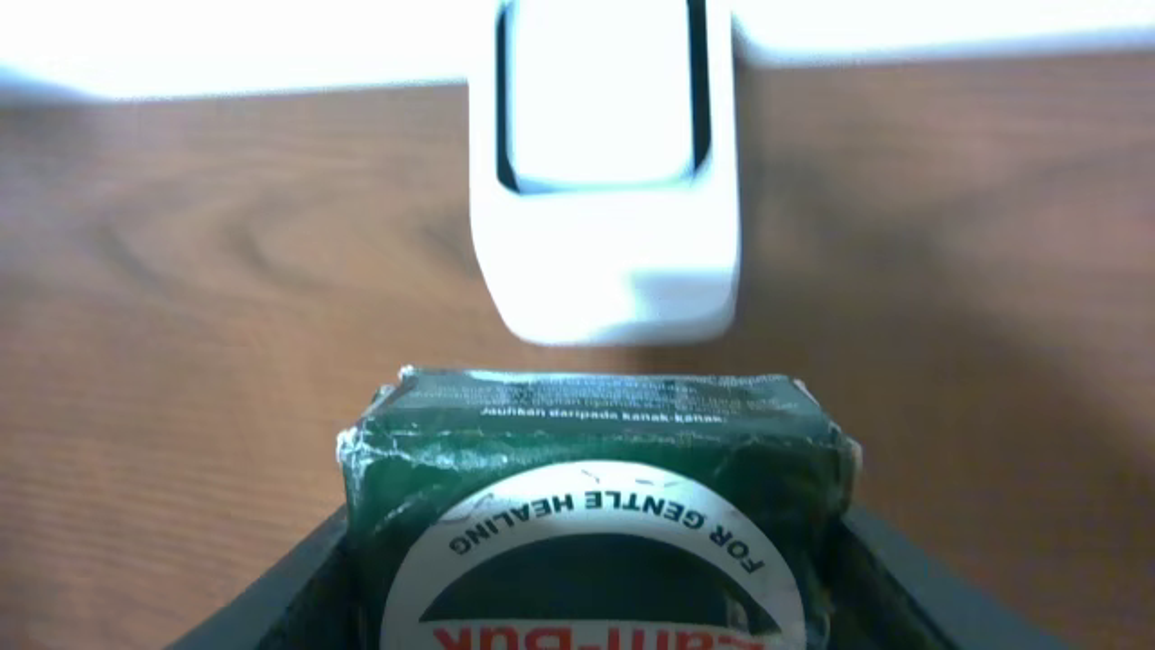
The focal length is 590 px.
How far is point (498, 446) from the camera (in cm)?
6.9
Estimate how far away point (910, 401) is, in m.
0.216
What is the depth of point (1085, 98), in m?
0.254
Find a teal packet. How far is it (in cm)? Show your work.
Position in the image: (596, 511)
Endpoints: (349, 509), (845, 509)
Size in pixels = 845 − 349 = 496 px
Actual size ≈ 6.0 cm
Depth = focal length × actual size ÷ size in pixels = 590 × 6.0 ÷ 496 = 7.1 cm
